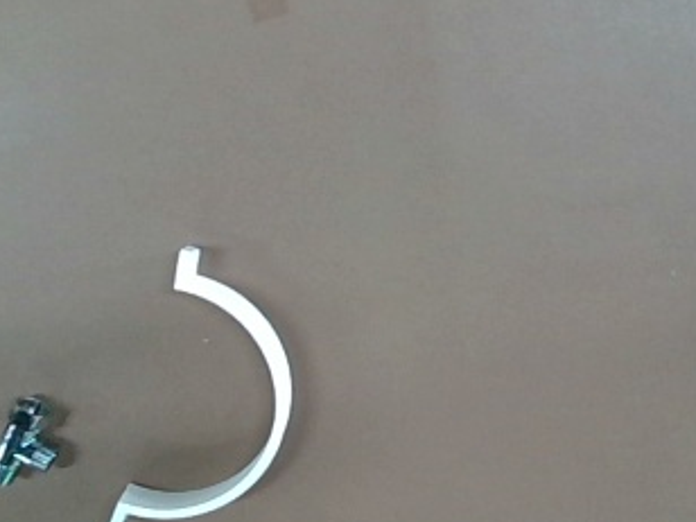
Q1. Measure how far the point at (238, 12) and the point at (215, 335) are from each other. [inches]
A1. About 8.1 inches apart.

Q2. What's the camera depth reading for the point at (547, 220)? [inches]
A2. Approximately 21.8 inches.

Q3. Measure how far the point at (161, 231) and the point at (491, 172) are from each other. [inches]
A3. Looks like 8.4 inches.

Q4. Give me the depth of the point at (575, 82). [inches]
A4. Looks like 21.2 inches.

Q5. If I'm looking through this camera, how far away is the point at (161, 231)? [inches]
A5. Somewhere near 22.3 inches.

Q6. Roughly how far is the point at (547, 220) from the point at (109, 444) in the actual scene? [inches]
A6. The distance is about 12.7 inches.

